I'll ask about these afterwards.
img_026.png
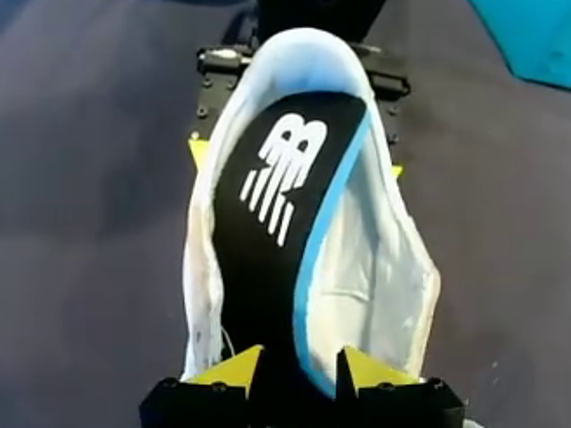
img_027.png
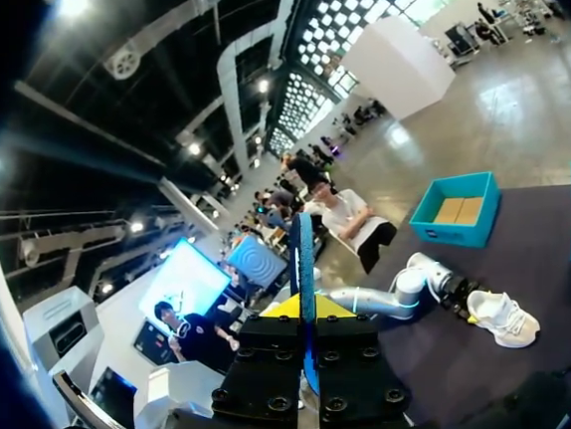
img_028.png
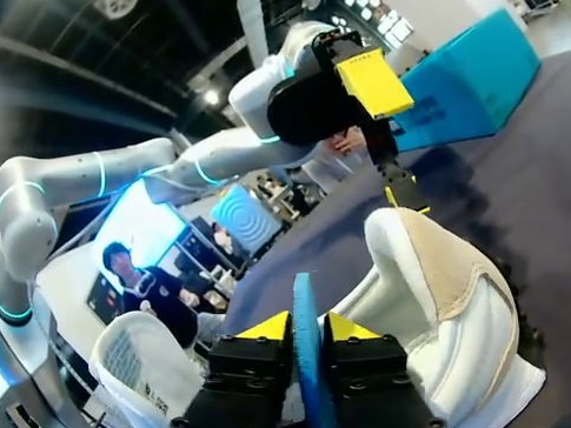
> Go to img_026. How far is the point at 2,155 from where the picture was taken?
~23.7 centimeters.
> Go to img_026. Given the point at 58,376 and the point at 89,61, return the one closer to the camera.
The point at 58,376.
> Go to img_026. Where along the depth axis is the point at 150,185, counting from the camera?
~23.5 centimeters.
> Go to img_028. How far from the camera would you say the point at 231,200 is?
~327.6 centimeters.
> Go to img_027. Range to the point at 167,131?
~469.3 centimeters.
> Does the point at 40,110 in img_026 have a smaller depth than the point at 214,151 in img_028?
Yes.
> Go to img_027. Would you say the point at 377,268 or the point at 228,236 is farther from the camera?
The point at 228,236.
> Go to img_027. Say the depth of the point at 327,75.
~616.9 centimeters.
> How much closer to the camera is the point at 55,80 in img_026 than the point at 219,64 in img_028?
508.8 centimeters.
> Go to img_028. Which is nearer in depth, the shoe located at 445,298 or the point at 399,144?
The shoe located at 445,298.
